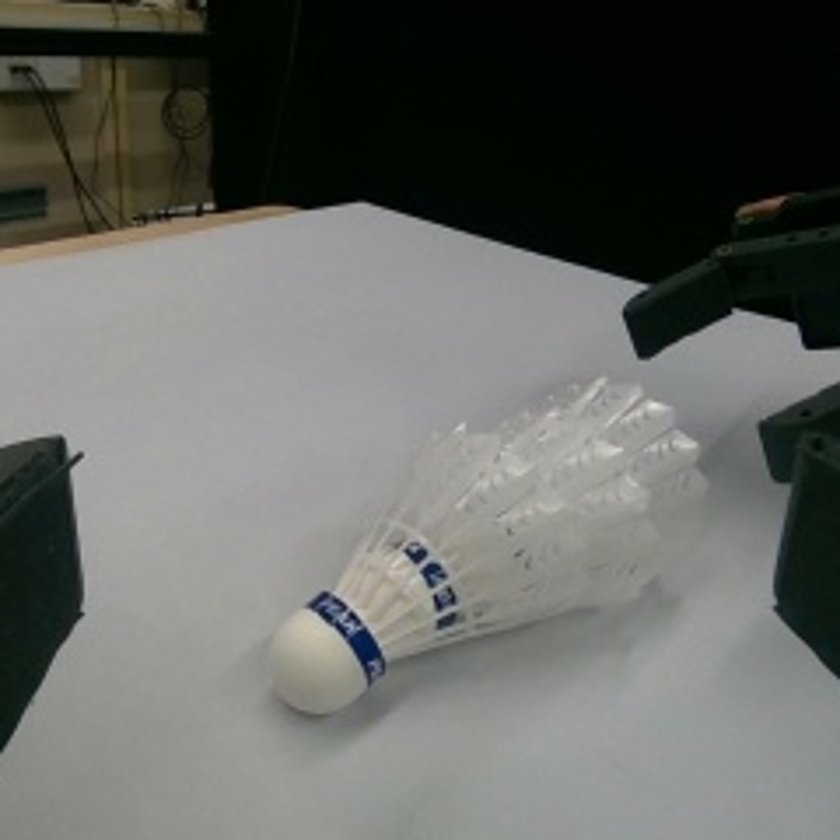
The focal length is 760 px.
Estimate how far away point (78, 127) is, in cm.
152.7
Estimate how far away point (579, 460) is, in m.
0.21
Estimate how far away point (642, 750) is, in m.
0.19
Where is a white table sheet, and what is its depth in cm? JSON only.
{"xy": [246, 358], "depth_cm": 37.7}
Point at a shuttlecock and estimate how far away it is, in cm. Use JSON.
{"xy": [540, 512], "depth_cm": 19.8}
